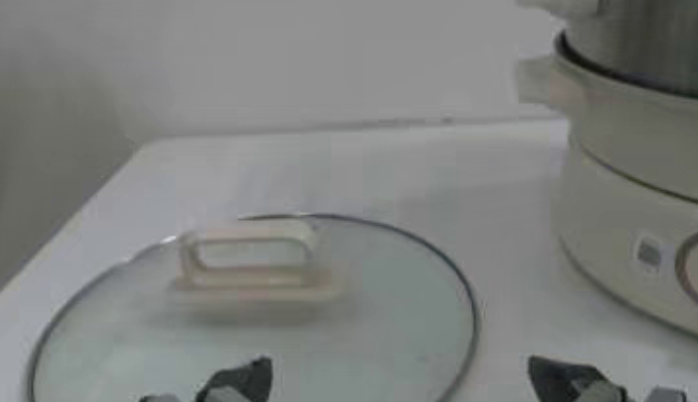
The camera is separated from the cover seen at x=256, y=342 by 0.40 m.
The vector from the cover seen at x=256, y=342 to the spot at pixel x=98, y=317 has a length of 0.12 m.
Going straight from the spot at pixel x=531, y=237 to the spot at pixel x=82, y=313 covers 0.34 m.
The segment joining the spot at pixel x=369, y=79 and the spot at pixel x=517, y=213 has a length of 0.28 m.
